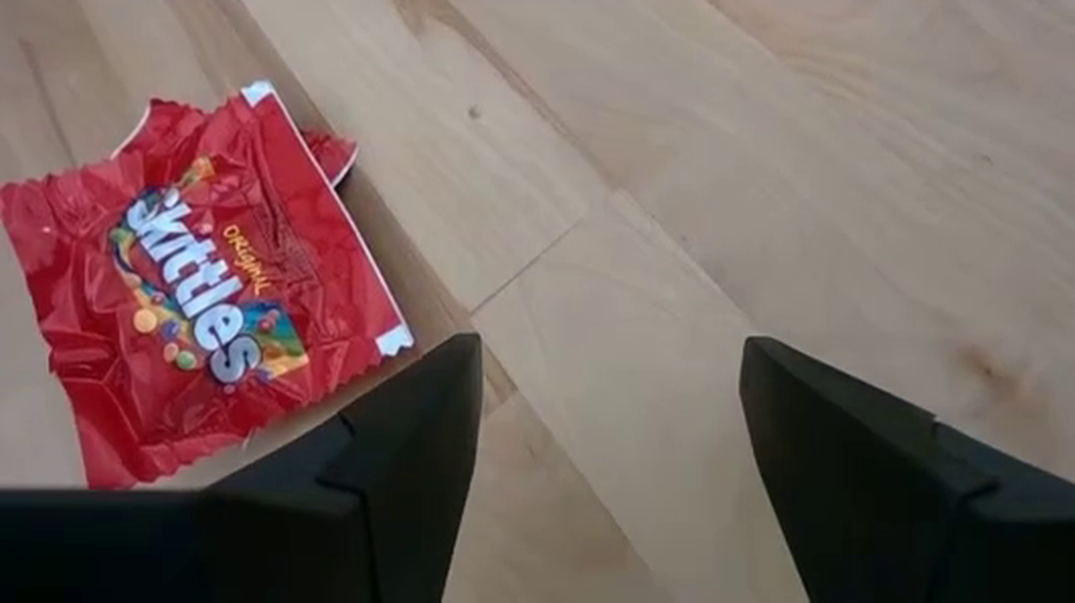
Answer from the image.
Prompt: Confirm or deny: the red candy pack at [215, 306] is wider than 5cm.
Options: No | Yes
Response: Yes

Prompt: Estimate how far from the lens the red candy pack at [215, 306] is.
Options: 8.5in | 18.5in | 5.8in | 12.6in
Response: 5.8in

